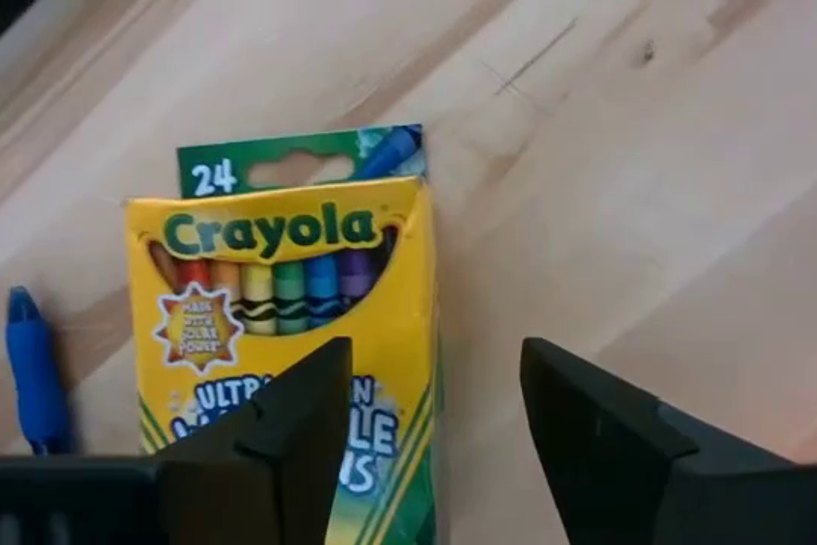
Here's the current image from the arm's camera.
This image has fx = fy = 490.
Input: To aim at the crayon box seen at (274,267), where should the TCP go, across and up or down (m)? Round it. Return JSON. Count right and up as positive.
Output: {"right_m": -0.04, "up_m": 0.02}
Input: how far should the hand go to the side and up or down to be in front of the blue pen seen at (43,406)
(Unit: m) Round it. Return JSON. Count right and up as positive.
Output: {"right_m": -0.11, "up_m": -0.03}
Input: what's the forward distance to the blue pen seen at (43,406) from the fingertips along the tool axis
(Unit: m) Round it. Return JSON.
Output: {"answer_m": 0.02}
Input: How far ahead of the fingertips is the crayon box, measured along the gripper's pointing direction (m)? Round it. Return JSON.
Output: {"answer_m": 0.01}
